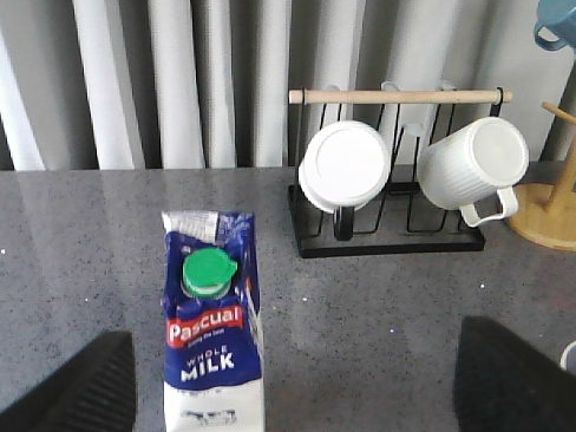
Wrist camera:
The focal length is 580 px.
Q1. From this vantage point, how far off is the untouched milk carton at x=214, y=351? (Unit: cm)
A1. 39.7 cm

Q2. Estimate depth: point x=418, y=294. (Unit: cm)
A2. 63.8 cm

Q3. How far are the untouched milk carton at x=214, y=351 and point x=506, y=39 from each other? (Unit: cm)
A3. 56.6 cm

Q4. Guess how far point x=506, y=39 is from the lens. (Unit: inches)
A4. 28.8 in

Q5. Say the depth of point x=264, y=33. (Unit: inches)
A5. 28.1 in

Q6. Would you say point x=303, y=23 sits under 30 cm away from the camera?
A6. no

